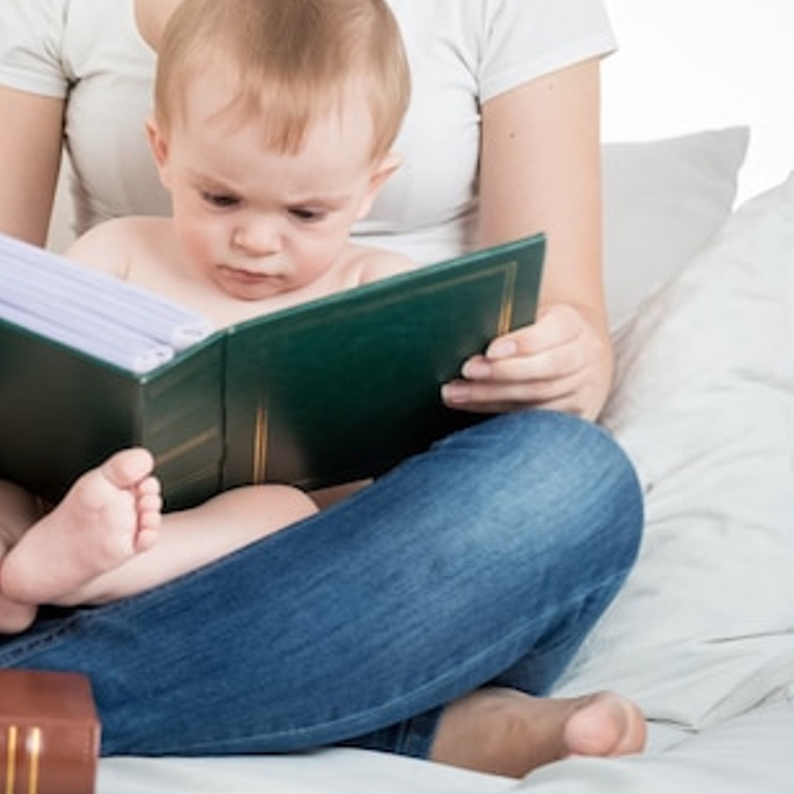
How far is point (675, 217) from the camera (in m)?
2.22
